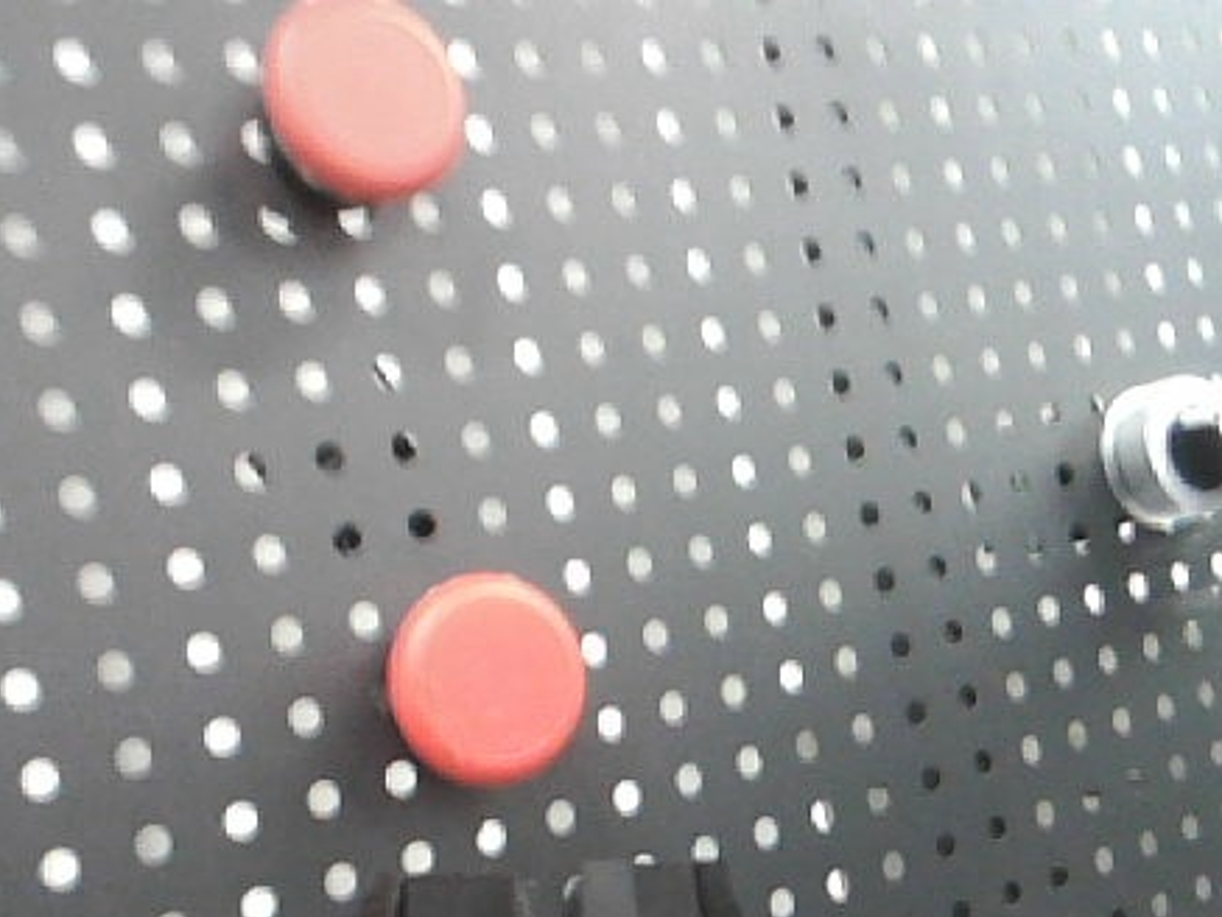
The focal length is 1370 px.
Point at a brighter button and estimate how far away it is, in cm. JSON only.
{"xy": [487, 680], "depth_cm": 25.0}
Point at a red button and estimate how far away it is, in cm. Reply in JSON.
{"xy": [367, 93], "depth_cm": 24.7}
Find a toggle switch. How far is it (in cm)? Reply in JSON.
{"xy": [1184, 457], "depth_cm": 33.4}
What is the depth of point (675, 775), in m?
0.29
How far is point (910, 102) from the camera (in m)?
0.33
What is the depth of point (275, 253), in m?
0.26
